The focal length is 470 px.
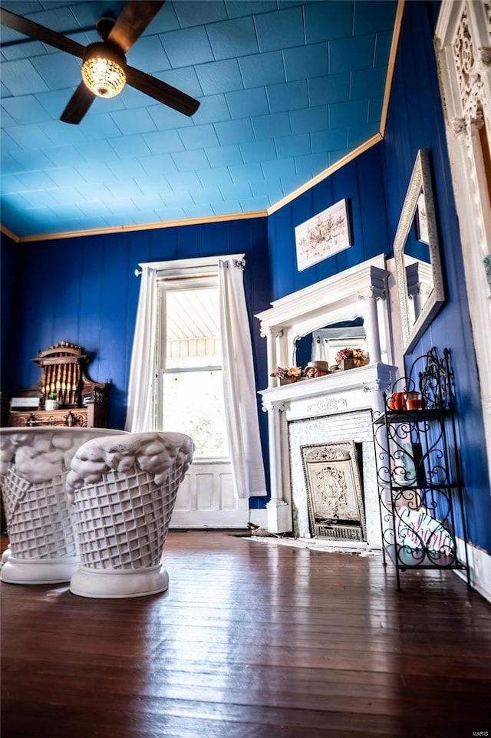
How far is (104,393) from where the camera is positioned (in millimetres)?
5059

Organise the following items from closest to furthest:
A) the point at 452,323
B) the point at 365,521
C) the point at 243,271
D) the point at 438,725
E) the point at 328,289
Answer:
the point at 438,725, the point at 452,323, the point at 365,521, the point at 328,289, the point at 243,271

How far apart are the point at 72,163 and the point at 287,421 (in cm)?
321

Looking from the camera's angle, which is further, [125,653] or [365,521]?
[365,521]

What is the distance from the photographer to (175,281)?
541cm

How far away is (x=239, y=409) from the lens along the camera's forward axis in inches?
191

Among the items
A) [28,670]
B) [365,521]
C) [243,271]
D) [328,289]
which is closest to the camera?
[28,670]

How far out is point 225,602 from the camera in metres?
1.81

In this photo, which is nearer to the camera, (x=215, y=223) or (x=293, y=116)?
(x=293, y=116)

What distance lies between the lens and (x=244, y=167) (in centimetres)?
461

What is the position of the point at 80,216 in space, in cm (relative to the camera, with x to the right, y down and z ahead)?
(-190, -175, 538)

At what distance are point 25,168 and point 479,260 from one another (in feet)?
14.3

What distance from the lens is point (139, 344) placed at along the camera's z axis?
5.18 meters

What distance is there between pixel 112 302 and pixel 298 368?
242 cm

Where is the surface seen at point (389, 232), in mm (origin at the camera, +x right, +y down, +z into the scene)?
(1231, -1165, 4012)

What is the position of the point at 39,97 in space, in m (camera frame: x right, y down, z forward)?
(-1.64, -2.16, 3.73)

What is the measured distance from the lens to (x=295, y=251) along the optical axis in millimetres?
4828

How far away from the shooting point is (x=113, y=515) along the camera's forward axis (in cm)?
193

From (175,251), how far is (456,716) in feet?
17.0

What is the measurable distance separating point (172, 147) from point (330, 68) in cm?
154

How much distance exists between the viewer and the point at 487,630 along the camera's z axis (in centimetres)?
142

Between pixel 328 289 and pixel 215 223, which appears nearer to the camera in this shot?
pixel 328 289

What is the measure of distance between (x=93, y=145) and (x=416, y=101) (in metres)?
2.85
